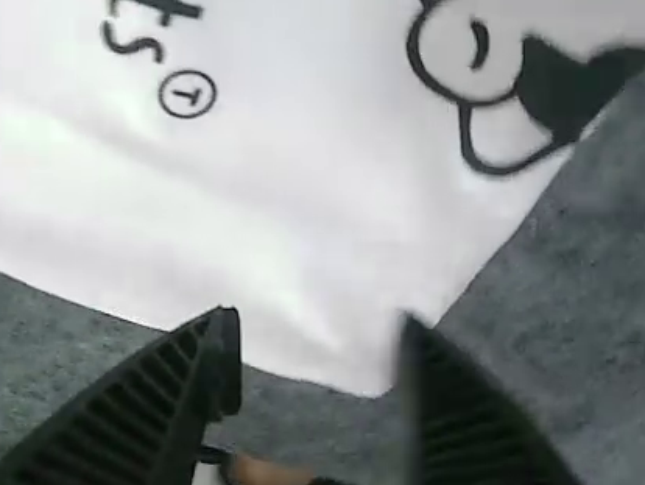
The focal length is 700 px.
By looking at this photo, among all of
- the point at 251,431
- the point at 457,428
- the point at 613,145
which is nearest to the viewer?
the point at 457,428

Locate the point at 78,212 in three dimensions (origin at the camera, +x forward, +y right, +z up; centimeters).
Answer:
(18.2, -6.4, 0.8)

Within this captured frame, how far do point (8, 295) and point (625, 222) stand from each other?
175 millimetres

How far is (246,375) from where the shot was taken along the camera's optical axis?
228 millimetres

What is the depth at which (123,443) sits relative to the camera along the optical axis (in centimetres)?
9.6

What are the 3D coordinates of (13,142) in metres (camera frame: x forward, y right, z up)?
(0.171, -0.077, 0.025)

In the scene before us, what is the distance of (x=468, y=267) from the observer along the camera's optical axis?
0.19m

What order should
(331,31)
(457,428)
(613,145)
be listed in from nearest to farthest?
(457,428)
(331,31)
(613,145)

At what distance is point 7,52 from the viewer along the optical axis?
157 mm

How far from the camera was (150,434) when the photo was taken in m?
0.10

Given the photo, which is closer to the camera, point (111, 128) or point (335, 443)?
point (111, 128)

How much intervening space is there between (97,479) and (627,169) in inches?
5.82

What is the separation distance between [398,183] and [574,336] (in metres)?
0.08

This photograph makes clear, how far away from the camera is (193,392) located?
111 mm

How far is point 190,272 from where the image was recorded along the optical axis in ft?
0.63

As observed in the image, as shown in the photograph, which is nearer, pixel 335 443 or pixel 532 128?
pixel 532 128

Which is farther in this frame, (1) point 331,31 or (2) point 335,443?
(2) point 335,443

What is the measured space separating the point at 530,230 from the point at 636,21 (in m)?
0.06

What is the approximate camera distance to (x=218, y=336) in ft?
0.40

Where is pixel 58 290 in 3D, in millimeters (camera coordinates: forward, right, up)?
(198, -75, -14)

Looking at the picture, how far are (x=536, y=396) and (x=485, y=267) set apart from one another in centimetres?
6.0

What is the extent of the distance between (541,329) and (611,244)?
35mm

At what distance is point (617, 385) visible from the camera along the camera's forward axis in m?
0.23
